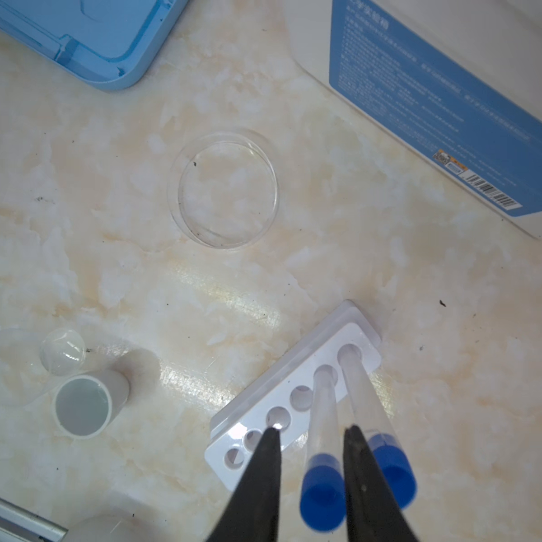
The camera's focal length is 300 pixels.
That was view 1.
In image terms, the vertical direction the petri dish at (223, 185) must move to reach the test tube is down.
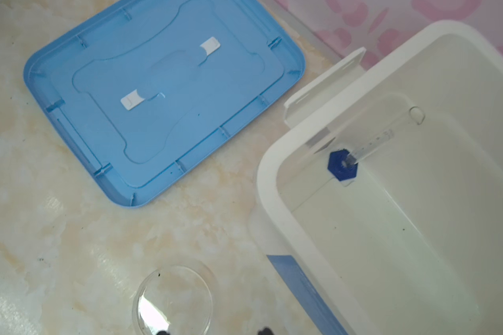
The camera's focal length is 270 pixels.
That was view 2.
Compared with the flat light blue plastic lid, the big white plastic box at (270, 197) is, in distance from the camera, closer.
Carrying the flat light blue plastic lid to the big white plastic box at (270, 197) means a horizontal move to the right in the frame.
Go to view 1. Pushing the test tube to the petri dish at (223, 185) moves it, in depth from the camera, farther
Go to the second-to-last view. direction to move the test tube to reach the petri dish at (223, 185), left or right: left
